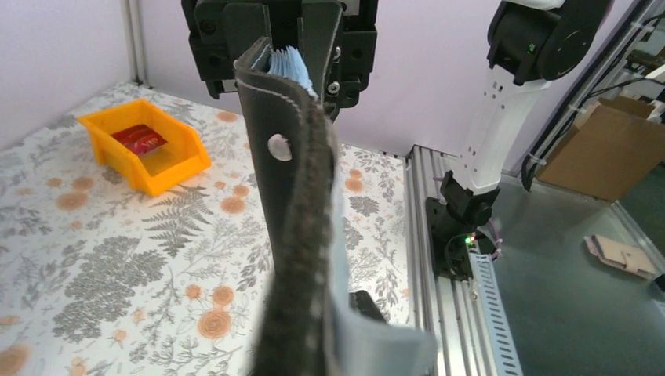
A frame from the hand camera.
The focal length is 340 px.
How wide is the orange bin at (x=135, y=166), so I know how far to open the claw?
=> 15.5 centimetres
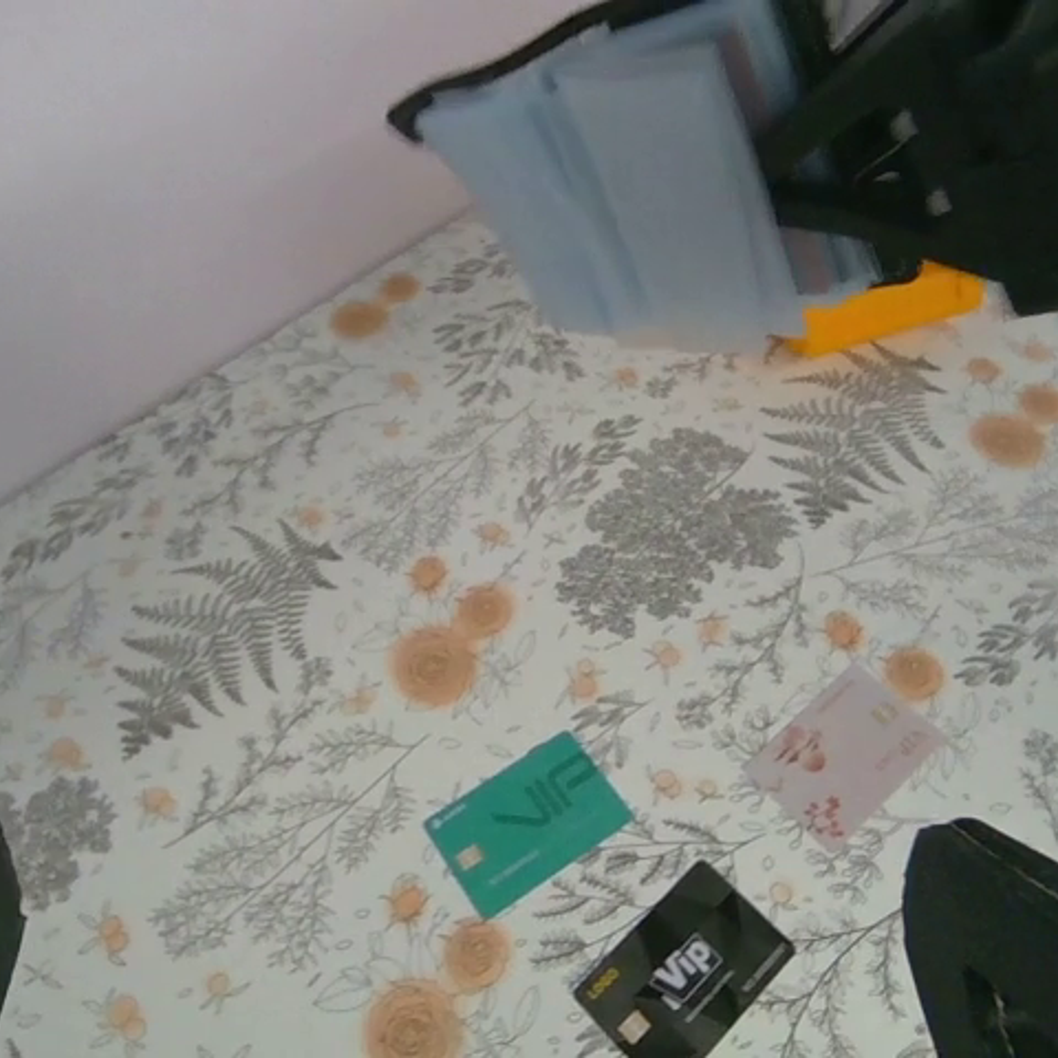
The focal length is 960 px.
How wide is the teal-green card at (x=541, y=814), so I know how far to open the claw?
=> 5.1 centimetres
